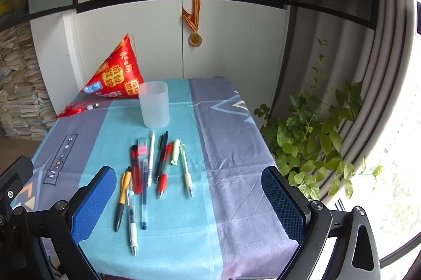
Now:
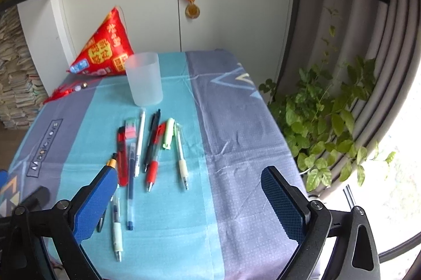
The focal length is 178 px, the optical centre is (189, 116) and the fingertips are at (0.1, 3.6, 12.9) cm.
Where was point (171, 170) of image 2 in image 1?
[178, 182]
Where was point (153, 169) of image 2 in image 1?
[163, 180]
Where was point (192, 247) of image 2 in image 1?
[196, 243]
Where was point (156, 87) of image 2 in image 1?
[164, 112]
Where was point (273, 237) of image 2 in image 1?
[262, 235]
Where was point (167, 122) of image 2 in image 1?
[174, 143]
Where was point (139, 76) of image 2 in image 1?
[150, 103]
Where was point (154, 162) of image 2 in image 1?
[164, 175]
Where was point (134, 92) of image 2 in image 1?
[144, 116]
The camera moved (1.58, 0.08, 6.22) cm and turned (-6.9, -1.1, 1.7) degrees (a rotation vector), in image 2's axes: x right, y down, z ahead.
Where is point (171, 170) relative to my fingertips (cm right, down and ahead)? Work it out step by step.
Same point in image 1: (178, 182)
Lens distortion: small
Without the rotation = (178, 182) rotated by (6.9, 1.1, -1.7) degrees = (183, 159)
Shift in x = 183 − 171 = 12 px
Pixels from centre = 183 − 189 = -6 px
Depth = (focal length × move right − pixels from centre × move ahead) / shift = (178 × 1.58 − (-6) × 6.22) / 12 = (281.24 − (-37.32)) / 12 = 318.56 / 12 = 26.5 cm
Right of the camera ≈ -2.7 cm
Down from the camera ≈ 8.5 cm
Offset = (right, down, depth) − fingertips = (-2.7, 8.5, 26.5) − (0.1, 3.6, 12.9) = (-2.8, 4.9, 13.6) cm
Would closing now pinch that exact spot? no
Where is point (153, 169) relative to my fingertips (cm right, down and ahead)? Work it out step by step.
Same point in image 1: (163, 180)
Lens distortion: small
Without the rotation = (163, 180) rotated by (6.9, 1.1, -1.7) degrees = (169, 157)
Shift in x = 169 − 153 = 16 px
Pixels from centre = 169 − 189 = -20 px
Depth = (focal length × move right − pixels from centre × move ahead) / shift = (178 × 1.58 − (-20) × 6.22) / 16 = (281.24 − (-124.4)) / 16 = 405.64 / 16 = 25.4 cm
Right of the camera ≈ -5.3 cm
Down from the camera ≈ 8.0 cm
Offset = (right, down, depth) − fingertips = (-5.3, 8.0, 25.4) − (0.1, 3.6, 12.9) = (-5.4, 4.4, 12.5) cm
Would closing now pinch that exact spot? no
